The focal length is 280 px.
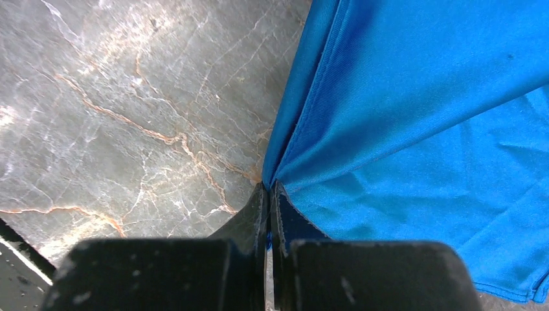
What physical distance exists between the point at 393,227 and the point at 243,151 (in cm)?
10.9

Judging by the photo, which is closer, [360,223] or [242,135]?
[242,135]

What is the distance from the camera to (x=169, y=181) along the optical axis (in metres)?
0.156

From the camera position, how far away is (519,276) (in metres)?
0.199

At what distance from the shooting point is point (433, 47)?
0.462 ft

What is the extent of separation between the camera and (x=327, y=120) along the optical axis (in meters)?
0.151

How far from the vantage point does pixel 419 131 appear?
15.1 centimetres

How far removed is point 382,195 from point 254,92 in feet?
0.323

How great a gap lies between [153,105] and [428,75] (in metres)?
0.143

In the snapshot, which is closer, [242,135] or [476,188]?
[242,135]

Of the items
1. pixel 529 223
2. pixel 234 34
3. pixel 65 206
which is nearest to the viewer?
pixel 234 34

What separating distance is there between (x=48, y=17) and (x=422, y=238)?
23.8cm

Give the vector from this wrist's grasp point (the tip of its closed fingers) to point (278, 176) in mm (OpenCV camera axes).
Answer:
(4, -6, 8)

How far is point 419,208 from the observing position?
176mm

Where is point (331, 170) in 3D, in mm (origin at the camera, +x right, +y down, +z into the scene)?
(33, 8, 157)

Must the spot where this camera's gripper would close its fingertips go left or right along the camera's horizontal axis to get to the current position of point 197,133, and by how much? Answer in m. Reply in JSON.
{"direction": "left", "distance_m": 0.038}

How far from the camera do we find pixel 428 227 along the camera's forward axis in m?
0.181

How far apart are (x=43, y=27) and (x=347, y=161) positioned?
16.0 cm

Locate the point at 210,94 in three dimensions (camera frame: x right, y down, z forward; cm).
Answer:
(-3.2, -3.1, 14.3)

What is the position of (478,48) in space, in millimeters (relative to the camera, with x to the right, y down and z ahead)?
(105, -55, 141)

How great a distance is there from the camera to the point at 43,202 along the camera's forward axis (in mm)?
153

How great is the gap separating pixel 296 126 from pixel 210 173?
0.178ft

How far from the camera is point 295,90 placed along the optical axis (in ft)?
0.469

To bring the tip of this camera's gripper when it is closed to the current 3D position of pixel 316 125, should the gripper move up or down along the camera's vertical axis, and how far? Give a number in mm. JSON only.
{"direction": "up", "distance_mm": 34}

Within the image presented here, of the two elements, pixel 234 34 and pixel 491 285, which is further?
pixel 491 285

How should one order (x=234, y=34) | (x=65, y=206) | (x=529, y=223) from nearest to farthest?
(x=234, y=34), (x=65, y=206), (x=529, y=223)

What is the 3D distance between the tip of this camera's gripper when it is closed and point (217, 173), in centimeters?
3.2
